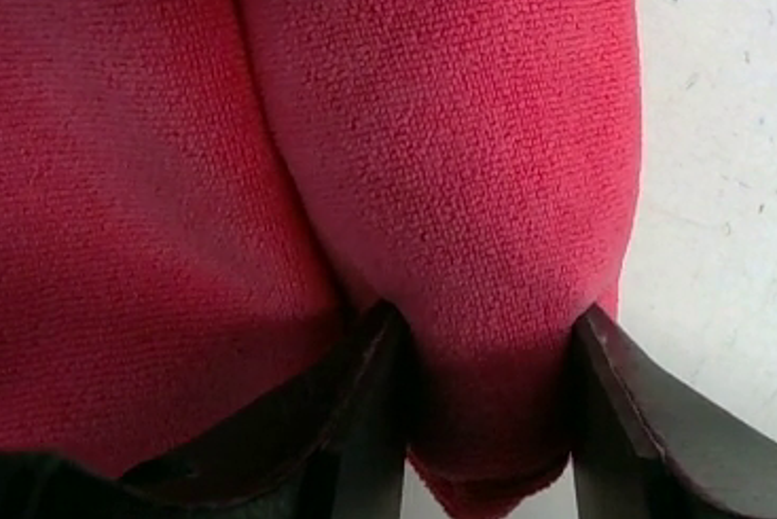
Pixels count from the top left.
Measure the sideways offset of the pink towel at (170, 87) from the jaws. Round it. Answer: Roughly 5 cm to the left for the pink towel.
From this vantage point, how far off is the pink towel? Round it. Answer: That's 12 cm.
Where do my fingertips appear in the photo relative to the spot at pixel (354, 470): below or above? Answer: In the photo, the fingertips are above the spot at pixel (354, 470).
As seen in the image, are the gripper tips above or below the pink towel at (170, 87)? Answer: In the image, the gripper tips are below the pink towel at (170, 87).
